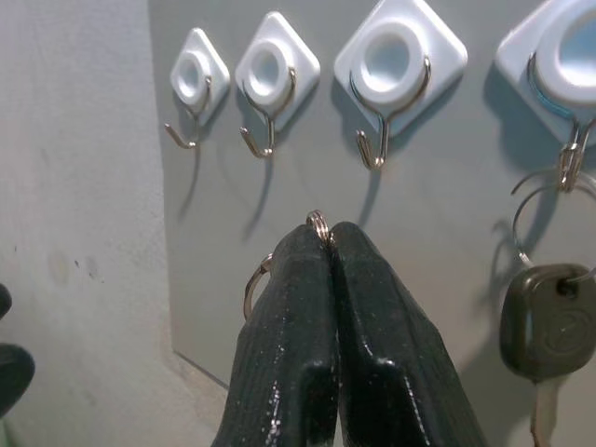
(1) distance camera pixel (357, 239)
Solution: About 8.7 centimeters.
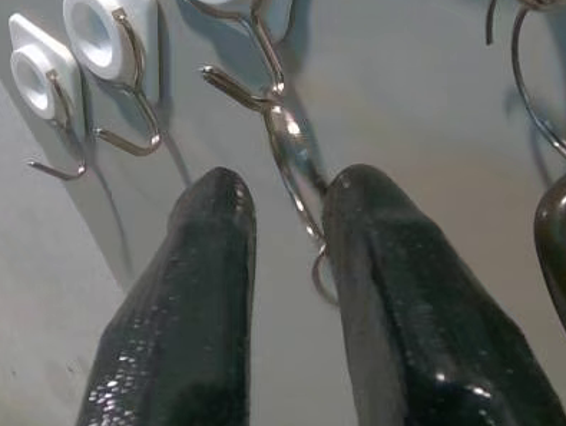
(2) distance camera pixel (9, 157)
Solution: About 30.8 centimeters.
